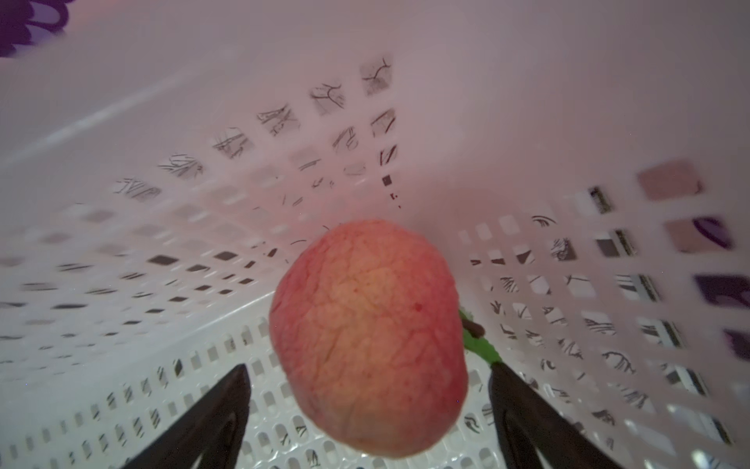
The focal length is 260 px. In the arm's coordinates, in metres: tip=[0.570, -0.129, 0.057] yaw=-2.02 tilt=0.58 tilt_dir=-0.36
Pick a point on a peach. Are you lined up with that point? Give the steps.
Peach: at (368, 337)
Going straight down, the gripper lands at: (370, 380)
Offset right in the picture ≈ 0.001 m
Offset up in the picture ≈ 0.021 m
Picture right, in the arm's axes = (cos(yaw), sin(yaw)) = (cos(-2.02), sin(-2.02)) = (-0.434, -0.901)
Picture up, in the arm's axes = (-sin(yaw), cos(yaw)) = (0.901, -0.434)
Move = offset right × picture right + offset up × picture up = 0.001 × (-0.434, -0.901) + 0.021 × (0.901, -0.434) = (0.018, -0.010) m
Target = tip + move = (0.570, -0.129) + (0.018, -0.010) = (0.588, -0.139) m
Distance to move = √(0.018² + (-0.010)²) = 0.021 m
Lined up (within 0.02 m)? 0.021 ≥ 0.02, so no
